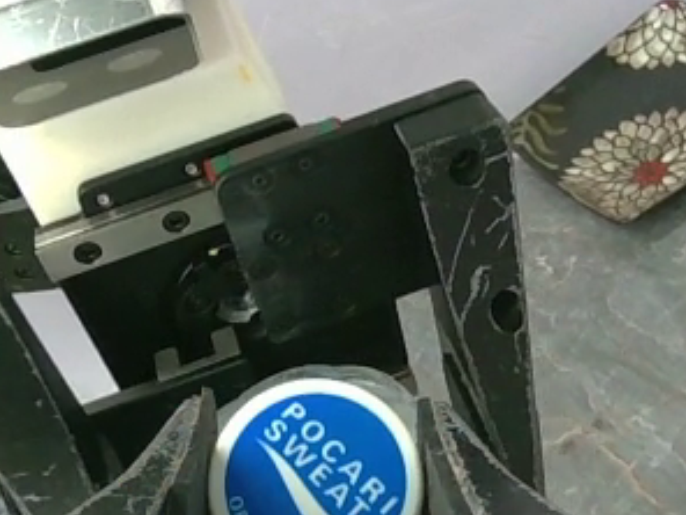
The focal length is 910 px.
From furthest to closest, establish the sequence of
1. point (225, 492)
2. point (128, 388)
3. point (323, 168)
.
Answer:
point (128, 388) → point (323, 168) → point (225, 492)

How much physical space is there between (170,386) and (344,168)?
0.066m

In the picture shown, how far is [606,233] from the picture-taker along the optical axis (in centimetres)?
69.0

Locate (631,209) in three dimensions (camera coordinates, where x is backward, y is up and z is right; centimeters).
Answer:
(-66.9, 3.5, 21.2)

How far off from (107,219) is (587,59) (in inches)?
29.11

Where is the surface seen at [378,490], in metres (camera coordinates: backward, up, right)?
(-0.120, -0.031, 0.005)

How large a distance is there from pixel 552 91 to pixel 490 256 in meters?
0.639

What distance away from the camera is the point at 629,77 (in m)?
0.770

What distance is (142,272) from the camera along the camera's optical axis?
21.2 cm

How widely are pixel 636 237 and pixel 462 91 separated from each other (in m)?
0.516

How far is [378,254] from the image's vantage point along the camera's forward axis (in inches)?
8.01

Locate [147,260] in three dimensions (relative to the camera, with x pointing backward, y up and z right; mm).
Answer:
(-210, -1, -45)

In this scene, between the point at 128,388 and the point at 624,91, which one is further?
the point at 624,91

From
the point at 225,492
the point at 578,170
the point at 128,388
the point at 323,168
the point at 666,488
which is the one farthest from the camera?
the point at 578,170

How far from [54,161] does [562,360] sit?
50.3cm

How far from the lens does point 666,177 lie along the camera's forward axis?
0.678 m

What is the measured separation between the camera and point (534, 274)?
0.703 m

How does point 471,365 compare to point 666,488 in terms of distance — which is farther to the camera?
point 666,488

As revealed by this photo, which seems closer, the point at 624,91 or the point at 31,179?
the point at 31,179

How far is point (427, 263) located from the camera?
20.6 cm

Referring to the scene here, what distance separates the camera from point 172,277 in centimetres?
21.4

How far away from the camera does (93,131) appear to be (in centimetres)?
19.1

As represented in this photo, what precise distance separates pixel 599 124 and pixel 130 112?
0.630 meters
